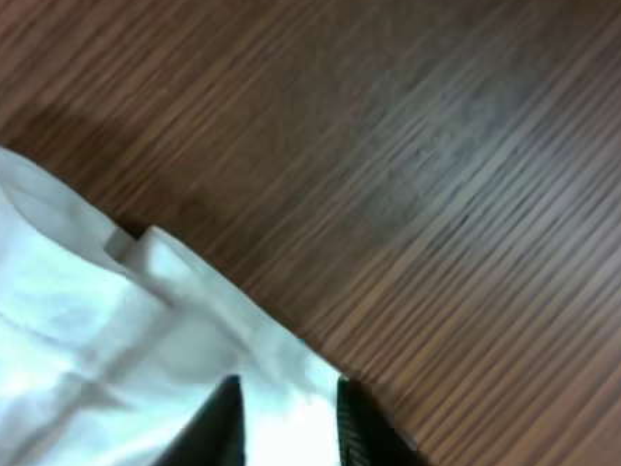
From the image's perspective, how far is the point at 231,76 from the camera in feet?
0.398

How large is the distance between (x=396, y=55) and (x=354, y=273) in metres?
0.068

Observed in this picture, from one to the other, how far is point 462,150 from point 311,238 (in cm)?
5.8

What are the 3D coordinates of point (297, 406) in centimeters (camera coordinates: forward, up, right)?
(15.6, -5.9, -0.5)

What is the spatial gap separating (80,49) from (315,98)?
0.062 meters

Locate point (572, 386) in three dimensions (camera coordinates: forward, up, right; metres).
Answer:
(0.198, -0.067, 0.114)

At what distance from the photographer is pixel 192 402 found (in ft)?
0.410

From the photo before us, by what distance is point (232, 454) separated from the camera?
74mm

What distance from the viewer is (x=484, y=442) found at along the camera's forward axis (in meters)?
0.190

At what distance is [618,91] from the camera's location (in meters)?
0.162

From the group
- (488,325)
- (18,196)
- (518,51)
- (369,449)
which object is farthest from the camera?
(488,325)

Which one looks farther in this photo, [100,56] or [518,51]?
[518,51]

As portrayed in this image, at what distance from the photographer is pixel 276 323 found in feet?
0.472

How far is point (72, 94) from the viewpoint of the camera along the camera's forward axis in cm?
11.1

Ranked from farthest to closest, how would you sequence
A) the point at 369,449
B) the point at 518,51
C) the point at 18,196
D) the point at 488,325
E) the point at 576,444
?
the point at 576,444
the point at 488,325
the point at 518,51
the point at 18,196
the point at 369,449

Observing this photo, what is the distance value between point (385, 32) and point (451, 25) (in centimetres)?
2.2

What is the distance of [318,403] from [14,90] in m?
0.130

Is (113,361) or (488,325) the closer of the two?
(113,361)

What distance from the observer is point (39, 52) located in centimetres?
10.7

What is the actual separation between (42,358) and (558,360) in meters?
0.189

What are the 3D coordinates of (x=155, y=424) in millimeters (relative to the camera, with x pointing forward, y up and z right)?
(122, -52, -42)

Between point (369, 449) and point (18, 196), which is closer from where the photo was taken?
point (369, 449)

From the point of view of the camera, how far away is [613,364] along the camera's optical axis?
0.202 metres
